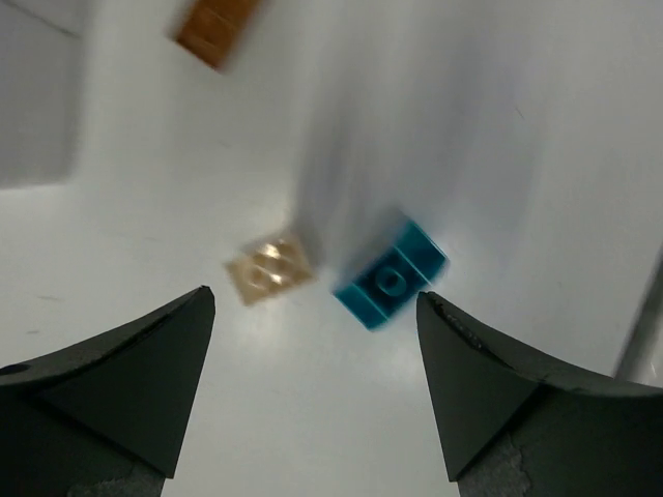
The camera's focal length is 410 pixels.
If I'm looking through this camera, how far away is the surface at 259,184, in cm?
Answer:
It's roughly 24.1 centimetres from the lens.
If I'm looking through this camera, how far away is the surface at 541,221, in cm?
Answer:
It's roughly 24.0 centimetres from the lens.
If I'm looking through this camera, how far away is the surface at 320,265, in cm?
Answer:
It's roughly 25.1 centimetres from the lens.
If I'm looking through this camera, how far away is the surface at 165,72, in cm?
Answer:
It's roughly 22.9 centimetres from the lens.
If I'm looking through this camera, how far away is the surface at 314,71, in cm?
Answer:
It's roughly 22.6 centimetres from the lens.
